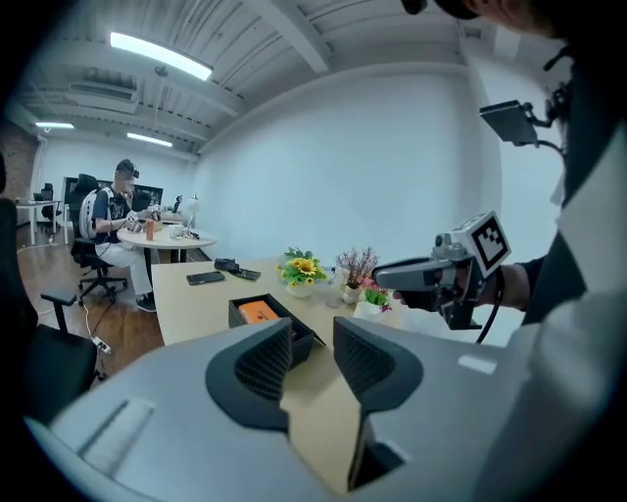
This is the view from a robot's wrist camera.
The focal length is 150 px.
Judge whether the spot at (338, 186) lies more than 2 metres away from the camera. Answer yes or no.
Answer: No.
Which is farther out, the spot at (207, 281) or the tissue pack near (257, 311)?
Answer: The spot at (207, 281).
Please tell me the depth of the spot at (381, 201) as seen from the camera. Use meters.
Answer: 0.94 metres.
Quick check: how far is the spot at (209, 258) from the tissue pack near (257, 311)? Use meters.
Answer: 2.89 metres.
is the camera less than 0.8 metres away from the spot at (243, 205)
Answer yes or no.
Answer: No.
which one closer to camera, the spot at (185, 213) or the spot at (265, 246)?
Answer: The spot at (265, 246).
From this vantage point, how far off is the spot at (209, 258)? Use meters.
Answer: 2.55 metres.
